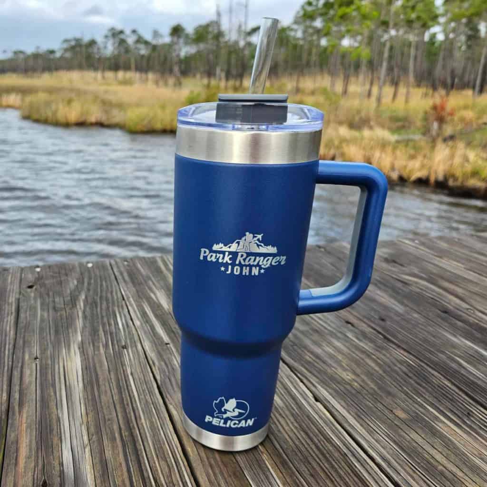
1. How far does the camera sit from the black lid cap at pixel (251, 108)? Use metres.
0.51
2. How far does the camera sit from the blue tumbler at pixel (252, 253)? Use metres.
0.53
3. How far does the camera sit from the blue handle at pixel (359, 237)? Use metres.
0.58
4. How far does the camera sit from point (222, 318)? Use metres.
0.55
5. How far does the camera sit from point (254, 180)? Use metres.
0.52
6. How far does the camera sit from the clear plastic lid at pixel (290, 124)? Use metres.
0.52
